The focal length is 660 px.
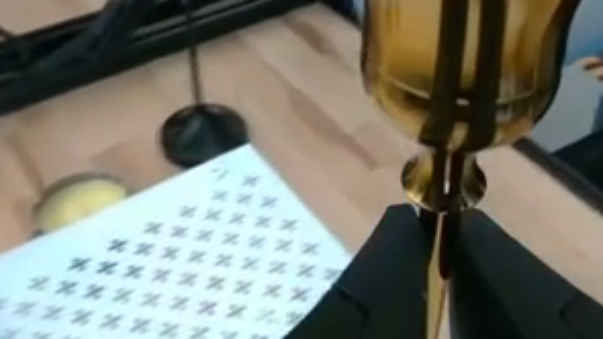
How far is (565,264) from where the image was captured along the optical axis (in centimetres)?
44.1

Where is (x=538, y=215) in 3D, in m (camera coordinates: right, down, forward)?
(0.173, 0.034, 0.469)

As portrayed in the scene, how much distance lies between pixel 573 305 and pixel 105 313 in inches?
15.29

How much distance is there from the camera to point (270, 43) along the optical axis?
616mm

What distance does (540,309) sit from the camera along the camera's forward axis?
69 mm

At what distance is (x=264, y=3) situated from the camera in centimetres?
64.5

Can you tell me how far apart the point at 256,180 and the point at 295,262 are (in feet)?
0.254

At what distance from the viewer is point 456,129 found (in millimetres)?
87

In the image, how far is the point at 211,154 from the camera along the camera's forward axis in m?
0.510

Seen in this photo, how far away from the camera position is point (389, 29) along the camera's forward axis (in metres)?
0.082

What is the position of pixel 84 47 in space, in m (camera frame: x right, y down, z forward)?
(-0.176, -0.101, 0.559)

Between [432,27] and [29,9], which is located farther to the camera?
[29,9]

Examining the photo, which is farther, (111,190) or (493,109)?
(111,190)

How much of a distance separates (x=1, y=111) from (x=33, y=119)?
0.087ft

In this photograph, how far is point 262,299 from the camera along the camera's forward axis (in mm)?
427

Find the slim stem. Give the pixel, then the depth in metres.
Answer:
(442, 184), 0.097 metres

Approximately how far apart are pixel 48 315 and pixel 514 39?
1.314 feet
